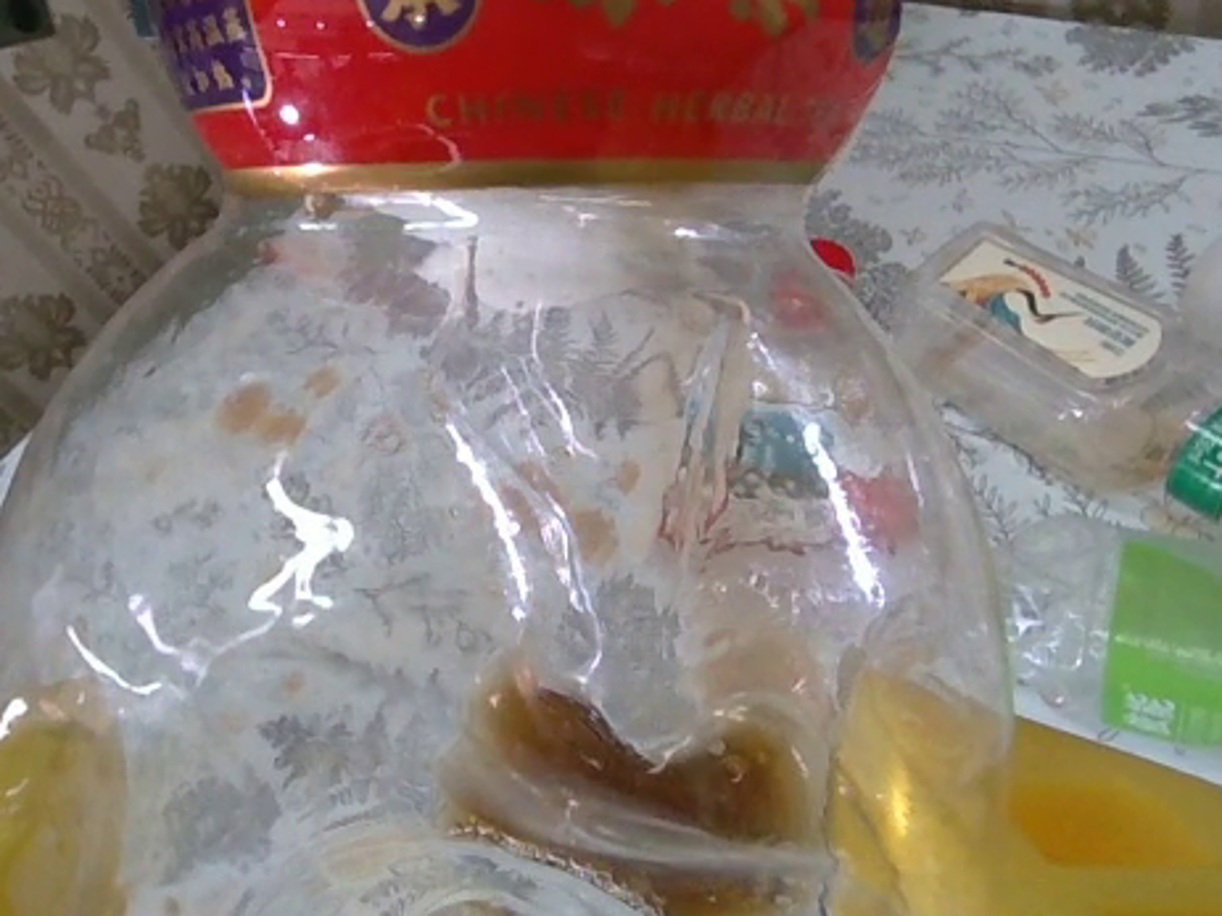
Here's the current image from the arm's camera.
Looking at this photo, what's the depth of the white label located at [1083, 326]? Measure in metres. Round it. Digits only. 0.36
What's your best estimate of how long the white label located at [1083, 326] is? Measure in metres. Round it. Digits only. 0.08
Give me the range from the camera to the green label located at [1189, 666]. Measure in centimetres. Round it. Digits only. 29
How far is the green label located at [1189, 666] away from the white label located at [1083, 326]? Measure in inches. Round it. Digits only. 5
